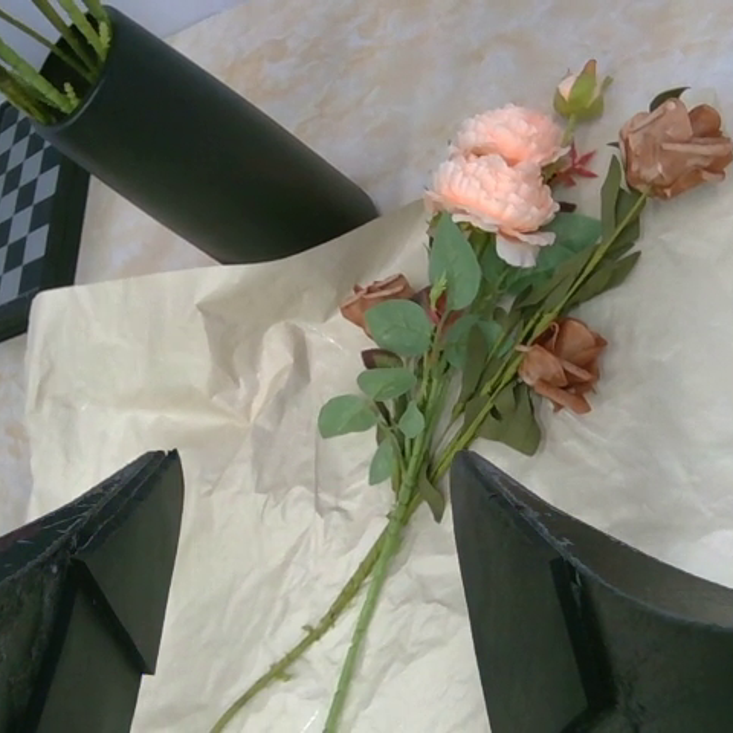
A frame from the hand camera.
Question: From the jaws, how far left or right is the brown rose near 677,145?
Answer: Right: 0.161 m

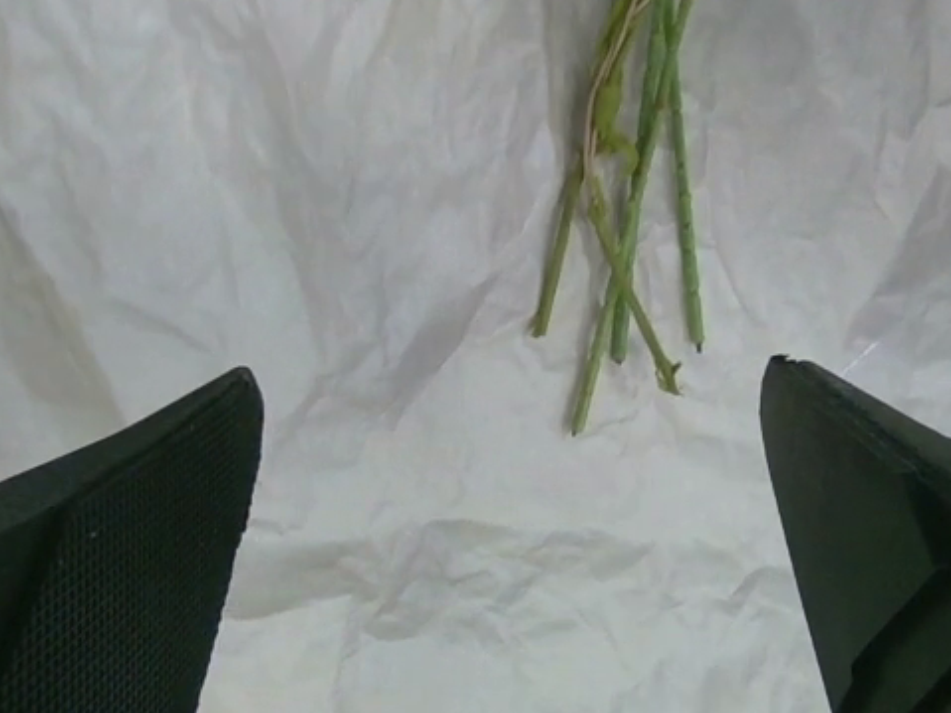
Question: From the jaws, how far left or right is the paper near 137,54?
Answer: Left: 0.117 m

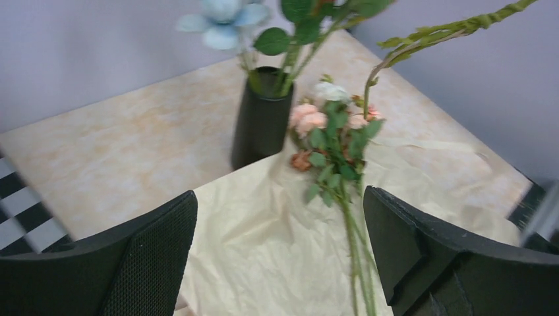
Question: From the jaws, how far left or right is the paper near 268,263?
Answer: Left: 0.025 m

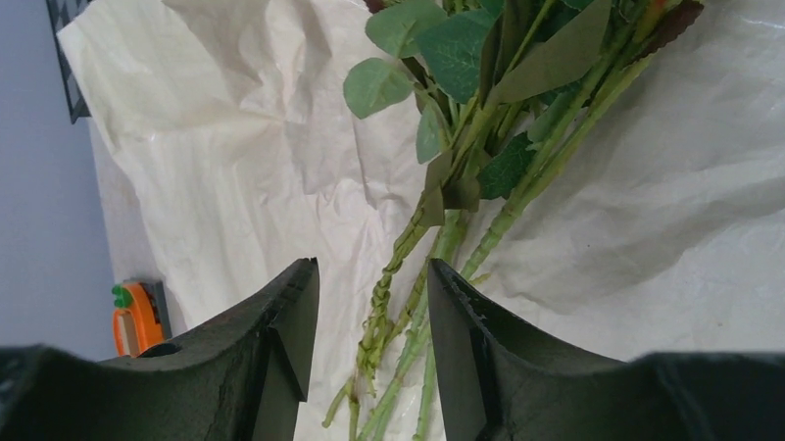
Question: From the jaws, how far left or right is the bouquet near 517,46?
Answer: Right: 0.044 m

